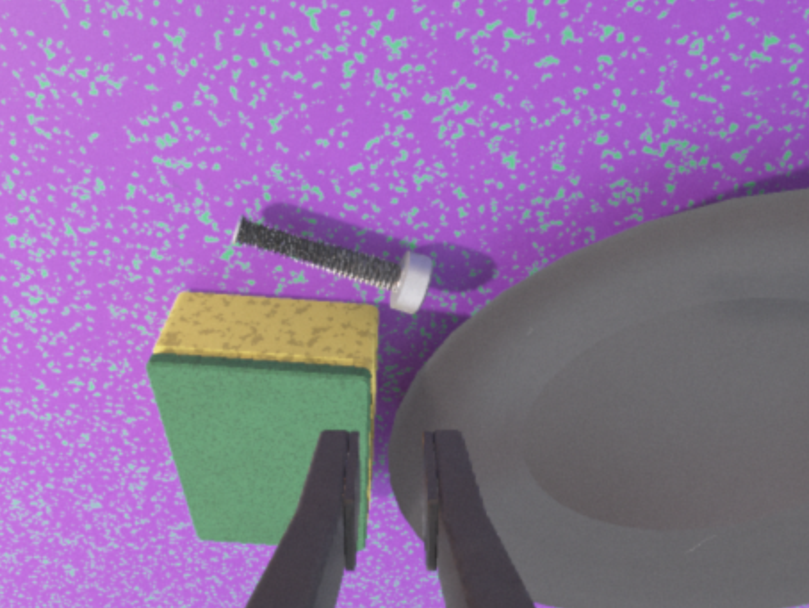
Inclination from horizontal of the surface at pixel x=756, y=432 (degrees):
0
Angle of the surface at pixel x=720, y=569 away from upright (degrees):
68
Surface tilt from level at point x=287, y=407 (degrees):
0
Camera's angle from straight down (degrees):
42
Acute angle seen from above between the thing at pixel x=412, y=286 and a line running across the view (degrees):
20
